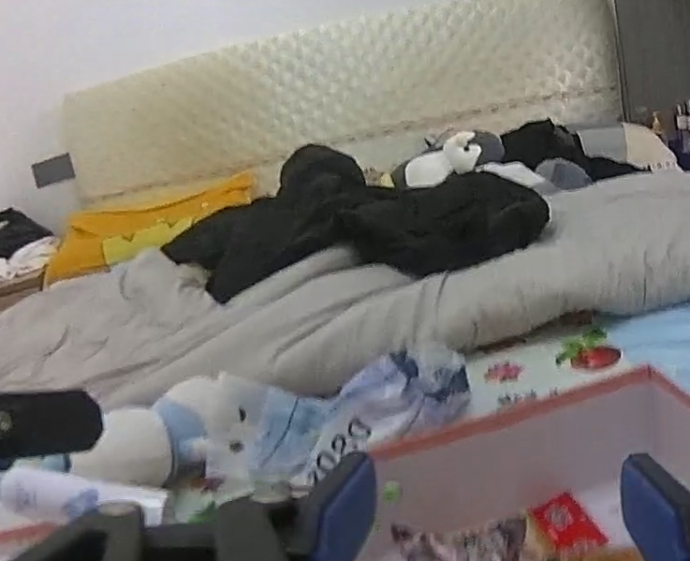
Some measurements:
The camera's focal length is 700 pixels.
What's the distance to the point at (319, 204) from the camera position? 51.2 in.
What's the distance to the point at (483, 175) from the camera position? 50.5 in.
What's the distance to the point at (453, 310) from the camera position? 37.7 in.
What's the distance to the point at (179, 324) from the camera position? 47.4 in.
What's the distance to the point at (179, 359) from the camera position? 38.7 in.
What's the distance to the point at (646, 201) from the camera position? 46.2 in.
